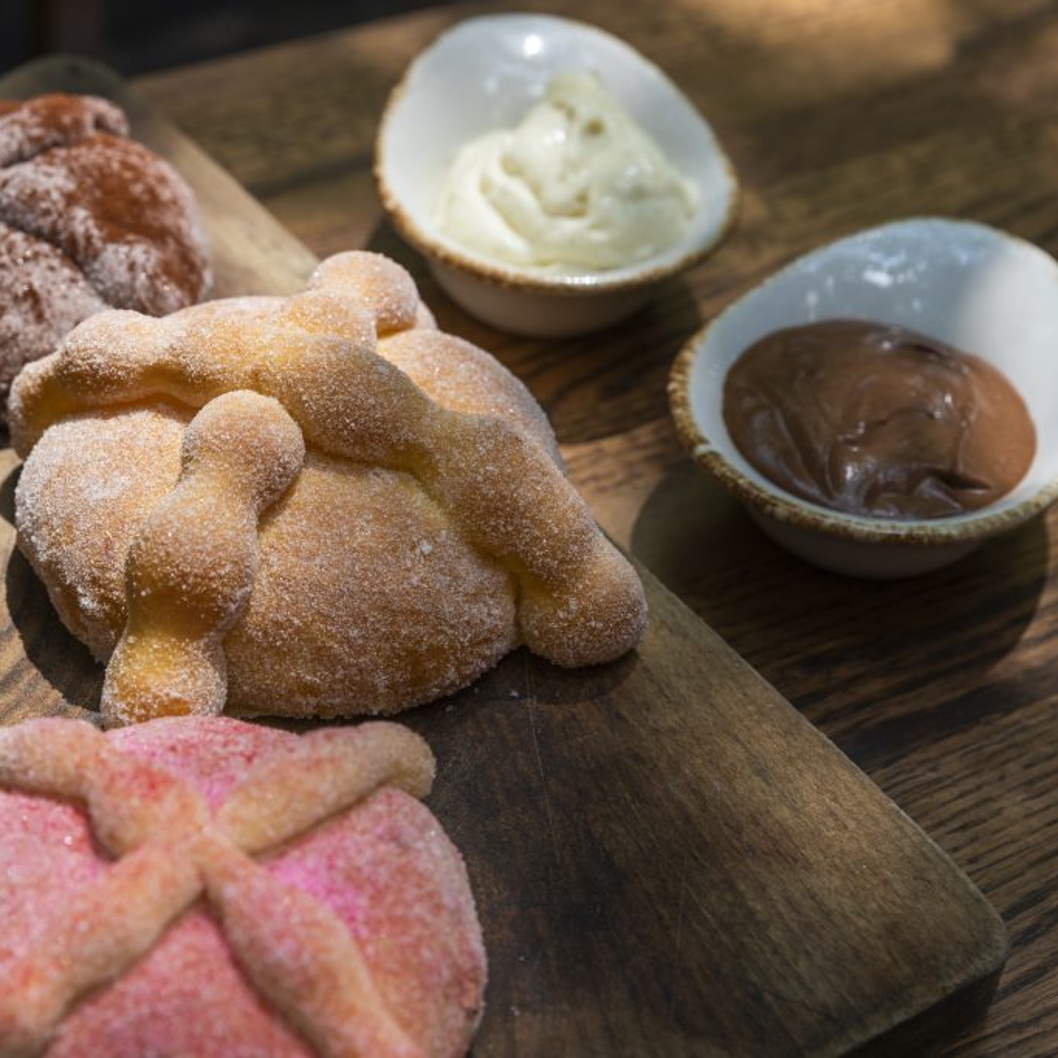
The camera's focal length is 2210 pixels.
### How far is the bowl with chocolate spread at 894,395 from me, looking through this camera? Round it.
0.43m

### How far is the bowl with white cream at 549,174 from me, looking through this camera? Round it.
0.47m

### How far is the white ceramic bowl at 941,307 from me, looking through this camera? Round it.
0.46m

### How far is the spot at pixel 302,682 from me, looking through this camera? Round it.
0.37m

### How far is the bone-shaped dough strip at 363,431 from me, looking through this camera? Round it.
0.37m

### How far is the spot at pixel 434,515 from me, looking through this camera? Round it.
0.38m

